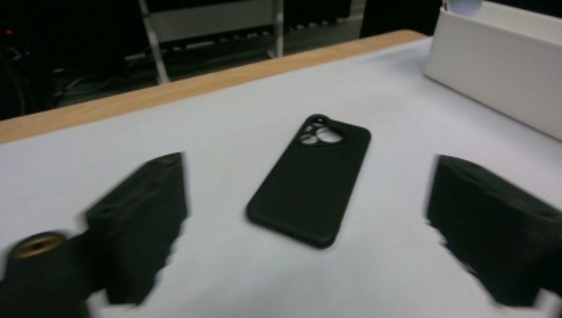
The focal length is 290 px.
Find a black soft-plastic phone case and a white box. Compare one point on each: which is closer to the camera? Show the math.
Black soft-plastic phone case: at (297, 204), depth ≈ 24.5 cm
White box: at (495, 58), depth ≈ 34.8 cm
Comparison: 24.5 < 34.8
Answer: black soft-plastic phone case
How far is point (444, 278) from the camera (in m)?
0.207
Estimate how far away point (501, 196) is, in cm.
6.8
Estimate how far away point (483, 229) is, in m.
0.072
